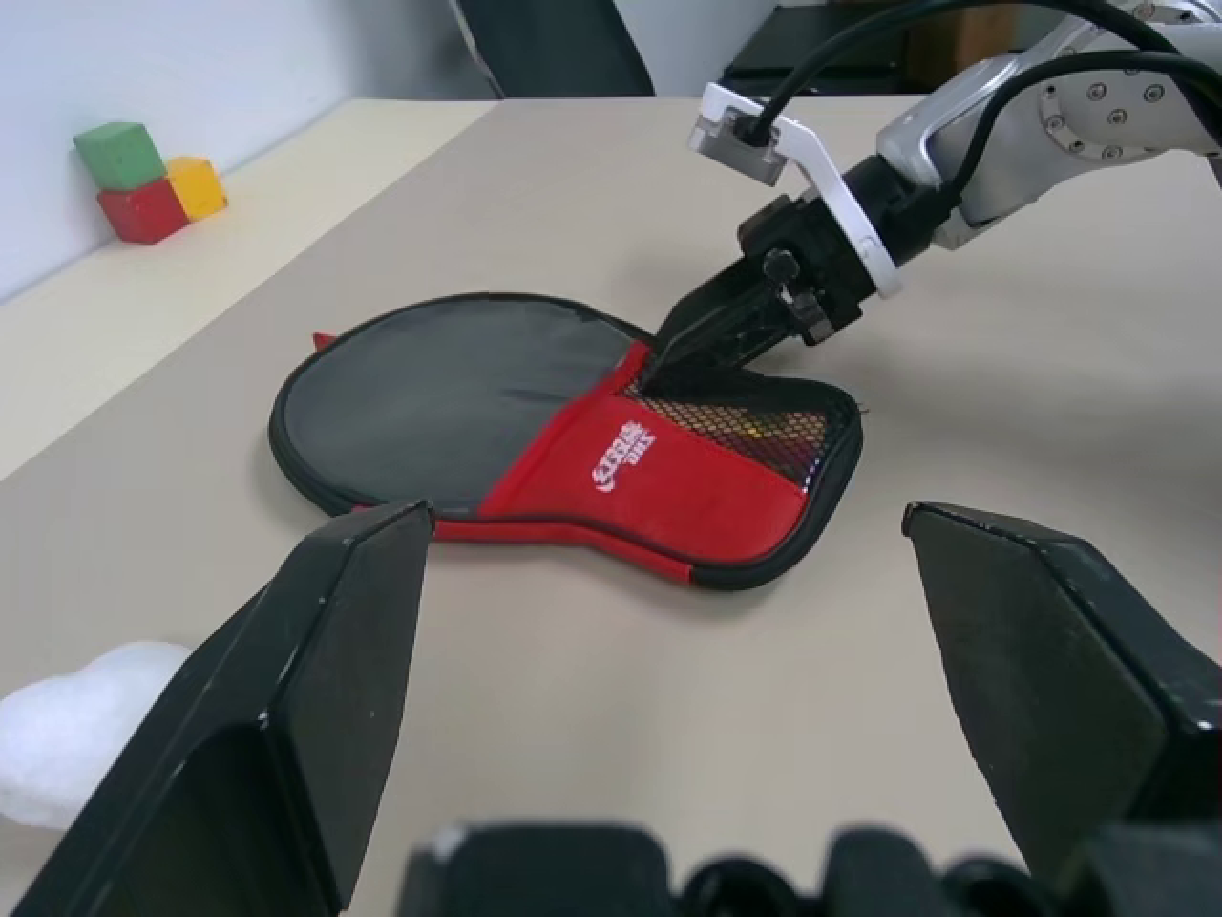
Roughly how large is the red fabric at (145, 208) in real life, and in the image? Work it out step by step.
True size: about 6.0 cm
Endpoints: (112, 225), (175, 193)
Size in pixels = sqrt((175 - 112)^2 + (225 - 193)^2) = 71 px
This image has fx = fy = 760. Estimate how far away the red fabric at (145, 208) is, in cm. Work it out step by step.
Depth = focal length * true size / size in pixels = 760 * 6.0 / 71 = 64.2 cm
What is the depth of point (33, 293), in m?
0.59
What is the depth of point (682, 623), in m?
0.28
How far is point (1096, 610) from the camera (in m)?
0.07
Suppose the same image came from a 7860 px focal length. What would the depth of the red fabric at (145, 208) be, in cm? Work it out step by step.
Depth = focal length * true size / size in pixels = 7860 * 6.0 / 71 = 664.2 cm
